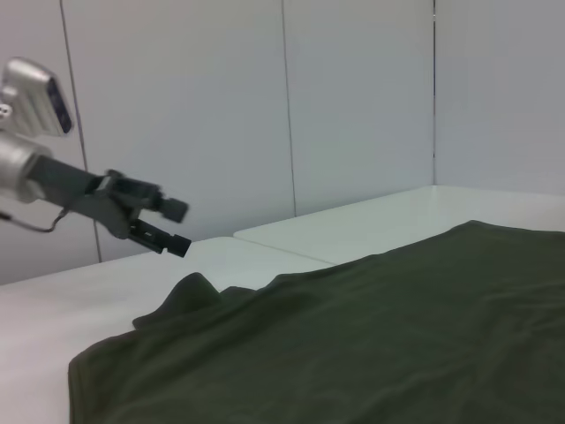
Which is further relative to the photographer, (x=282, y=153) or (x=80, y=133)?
(x=282, y=153)

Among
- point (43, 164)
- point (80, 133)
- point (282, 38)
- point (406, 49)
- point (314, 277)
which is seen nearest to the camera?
point (43, 164)

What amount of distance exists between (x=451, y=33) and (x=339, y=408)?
3.397 ft

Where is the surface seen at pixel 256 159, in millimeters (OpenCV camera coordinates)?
(-61, -104, 1029)

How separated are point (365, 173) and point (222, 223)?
0.371 meters

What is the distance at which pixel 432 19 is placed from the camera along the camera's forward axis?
1.229 meters

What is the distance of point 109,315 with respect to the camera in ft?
1.960

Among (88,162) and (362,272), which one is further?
(88,162)

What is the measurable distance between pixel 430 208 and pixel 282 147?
32.2 cm

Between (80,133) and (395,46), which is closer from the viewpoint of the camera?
(80,133)

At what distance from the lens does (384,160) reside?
1.225m

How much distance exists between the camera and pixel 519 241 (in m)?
0.787

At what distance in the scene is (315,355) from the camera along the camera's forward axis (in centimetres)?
46.0

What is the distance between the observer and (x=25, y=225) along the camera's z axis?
0.811 m

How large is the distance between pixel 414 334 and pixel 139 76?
0.621m

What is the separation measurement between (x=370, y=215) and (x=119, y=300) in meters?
0.552

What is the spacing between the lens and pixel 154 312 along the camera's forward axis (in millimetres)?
584

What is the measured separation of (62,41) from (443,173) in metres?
0.885

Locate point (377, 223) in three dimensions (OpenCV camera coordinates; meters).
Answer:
(0.164, 0.018, 0.983)

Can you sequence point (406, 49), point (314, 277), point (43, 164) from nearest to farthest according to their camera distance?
1. point (43, 164)
2. point (314, 277)
3. point (406, 49)

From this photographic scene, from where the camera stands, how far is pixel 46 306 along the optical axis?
0.641 m

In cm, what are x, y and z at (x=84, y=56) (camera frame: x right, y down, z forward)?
(-31.1, -23.9, 82.4)

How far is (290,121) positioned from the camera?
3.479ft
